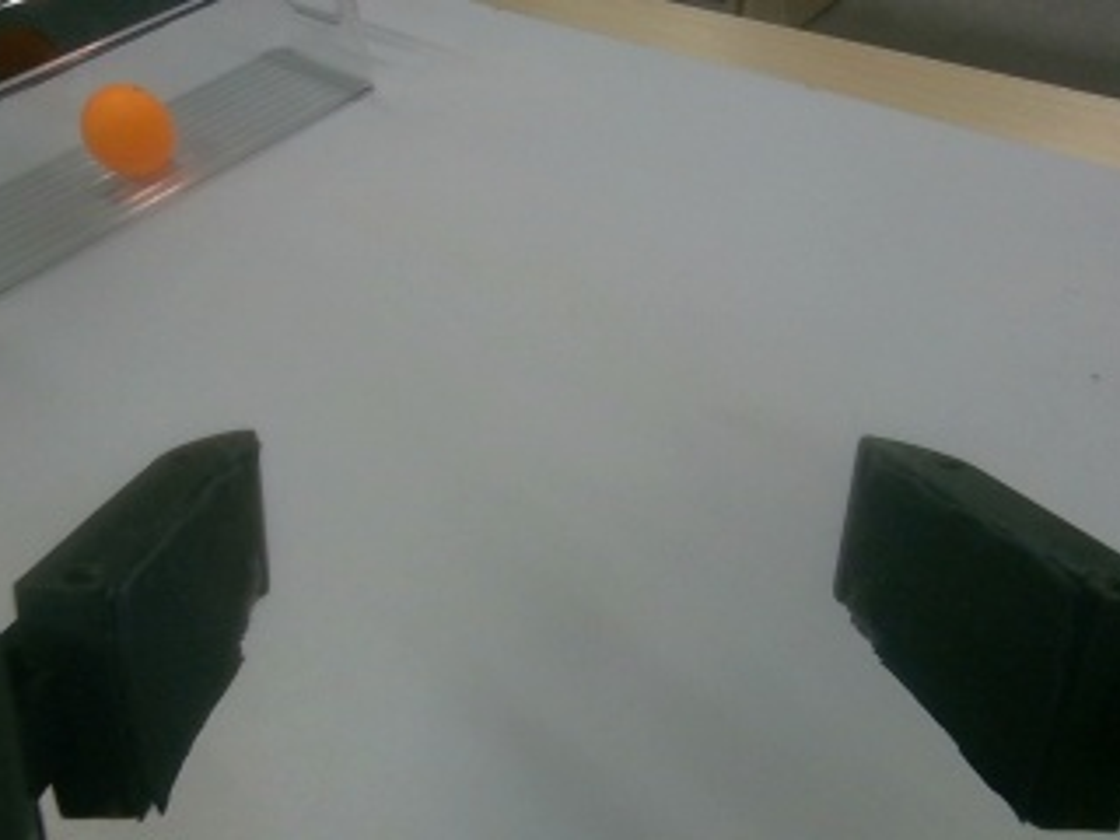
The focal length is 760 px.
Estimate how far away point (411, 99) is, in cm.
39.2
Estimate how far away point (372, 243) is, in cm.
31.5
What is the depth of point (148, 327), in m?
0.296
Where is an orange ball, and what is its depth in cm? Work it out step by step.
Position in the image: (131, 134)
Edges: (129, 85), (129, 176)
Apparent size = 176 - 85 = 91 px
True size ≈ 4.0 cm
Distance = focal length · true size / apparent size = 760 · 4.0 / 91 = 33.4 cm
